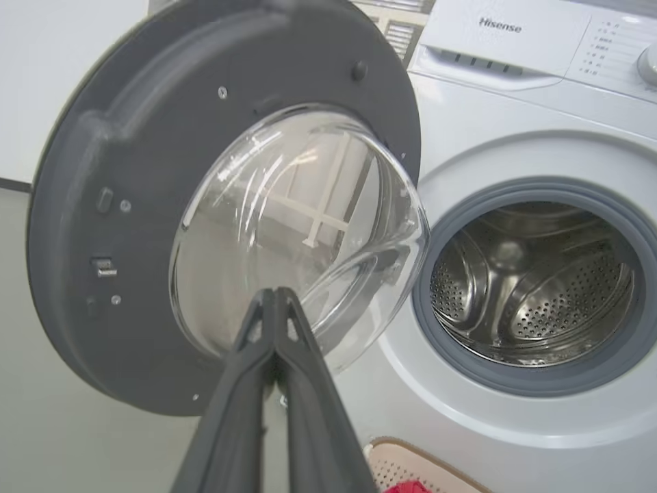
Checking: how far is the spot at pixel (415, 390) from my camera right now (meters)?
It's about 0.608 m away.

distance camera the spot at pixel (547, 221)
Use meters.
Roughly 0.722 m from the viewpoint.

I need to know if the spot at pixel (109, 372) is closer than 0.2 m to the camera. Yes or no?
No.

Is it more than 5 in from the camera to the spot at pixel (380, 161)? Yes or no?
Yes.

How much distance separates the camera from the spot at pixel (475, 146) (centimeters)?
Around 49.0 cm.

